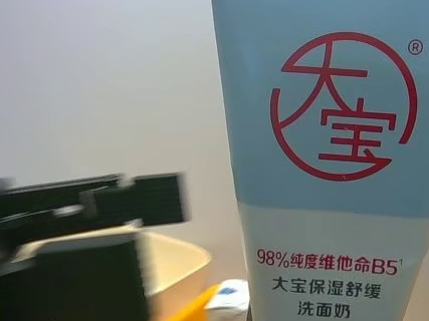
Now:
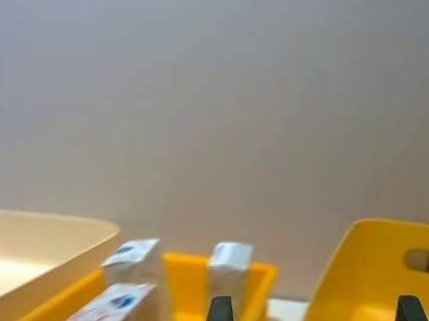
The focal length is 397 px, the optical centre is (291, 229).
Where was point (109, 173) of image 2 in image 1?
[207, 198]
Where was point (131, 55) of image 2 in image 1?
hidden
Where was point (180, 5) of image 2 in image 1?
hidden
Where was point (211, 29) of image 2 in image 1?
hidden
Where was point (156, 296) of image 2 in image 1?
out of view
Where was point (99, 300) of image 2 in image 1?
out of view
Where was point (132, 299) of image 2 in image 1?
out of view
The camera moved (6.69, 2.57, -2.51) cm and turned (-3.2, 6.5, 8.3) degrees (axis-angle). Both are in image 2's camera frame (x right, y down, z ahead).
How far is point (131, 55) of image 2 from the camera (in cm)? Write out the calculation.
In image 1: hidden, so can't triangulate
Depth by eye ≈ 45.6 cm
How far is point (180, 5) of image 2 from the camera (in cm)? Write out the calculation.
In image 1: hidden, so can't triangulate
Depth by eye ≈ 43.2 cm
